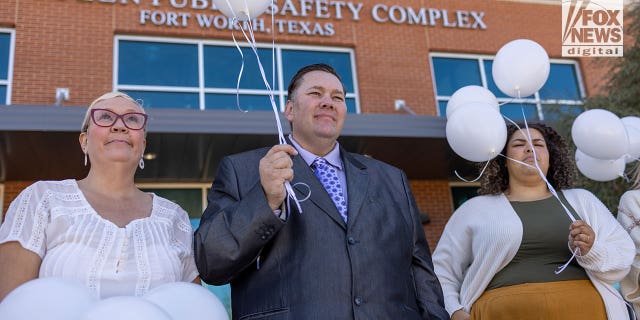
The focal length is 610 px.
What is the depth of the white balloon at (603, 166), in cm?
470.7
